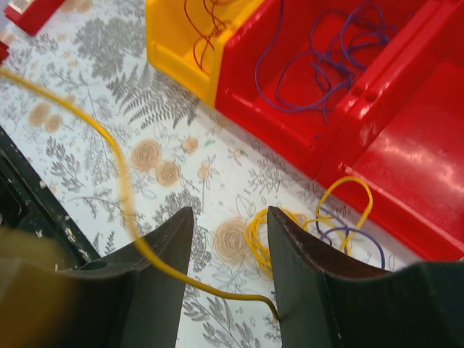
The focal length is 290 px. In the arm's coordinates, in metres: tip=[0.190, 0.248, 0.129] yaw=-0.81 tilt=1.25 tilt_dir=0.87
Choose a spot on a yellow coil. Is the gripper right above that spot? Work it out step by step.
Yellow coil: at (255, 240)
Going straight down, the gripper lands at: (273, 243)
Error right in the image ~ -0.016 m
Error up in the image ~ 0.002 m
Image right, in the arm's axes = (cos(yaw), sin(yaw)) = (cos(-0.81), sin(-0.81)) = (0.689, -0.724)
Image up, in the arm's axes = (-sin(yaw), cos(yaw)) = (0.724, 0.689)
Move = error right * image right + error up * image up = -0.016 * (0.689, -0.724) + 0.002 * (0.724, 0.689) = (-0.010, 0.013) m
Target = tip + move = (0.190, 0.248) + (-0.010, 0.013) = (0.180, 0.261) m
Distance to move = sqrt((-0.010)**2 + 0.013**2) = 0.016 m
Lined up (within 0.02 m)? 0.016 < 0.02, so yes
